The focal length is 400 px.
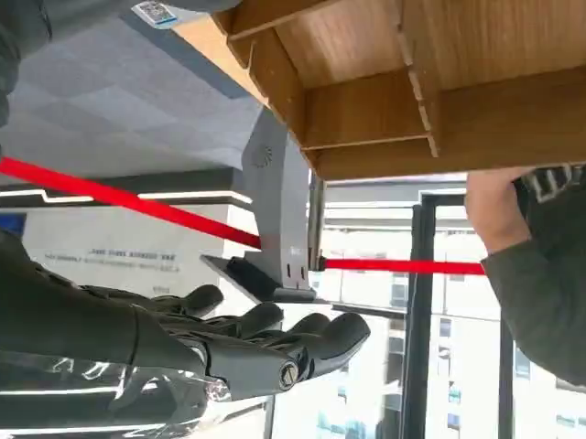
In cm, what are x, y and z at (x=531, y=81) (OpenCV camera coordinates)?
(15.5, -9.0, 26.9)

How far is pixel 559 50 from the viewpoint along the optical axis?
25.2cm

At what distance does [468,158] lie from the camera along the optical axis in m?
0.276

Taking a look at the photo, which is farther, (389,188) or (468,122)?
(389,188)

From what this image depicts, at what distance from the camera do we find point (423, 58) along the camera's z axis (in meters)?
0.245

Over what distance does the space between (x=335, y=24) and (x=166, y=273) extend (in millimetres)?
3515

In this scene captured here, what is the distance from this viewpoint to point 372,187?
370.3 cm

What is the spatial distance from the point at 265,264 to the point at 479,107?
3.843 feet

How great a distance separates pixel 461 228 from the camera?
147.04 inches

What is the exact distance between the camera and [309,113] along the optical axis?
1.044 feet

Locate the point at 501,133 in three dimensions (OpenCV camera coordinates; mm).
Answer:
(136, -56, 269)

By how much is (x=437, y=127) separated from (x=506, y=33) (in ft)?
0.217

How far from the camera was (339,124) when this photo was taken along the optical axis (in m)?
0.301

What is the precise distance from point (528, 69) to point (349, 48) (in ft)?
0.383

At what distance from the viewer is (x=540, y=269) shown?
856 mm

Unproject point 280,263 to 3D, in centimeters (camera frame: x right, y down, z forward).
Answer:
(-4.6, 15.4, 137.4)

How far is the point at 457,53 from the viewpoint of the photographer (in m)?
0.268

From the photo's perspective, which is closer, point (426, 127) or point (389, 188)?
point (426, 127)

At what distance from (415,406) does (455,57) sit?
3.525 metres

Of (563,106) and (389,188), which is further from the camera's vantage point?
(389,188)

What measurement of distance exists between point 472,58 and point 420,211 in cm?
355.3
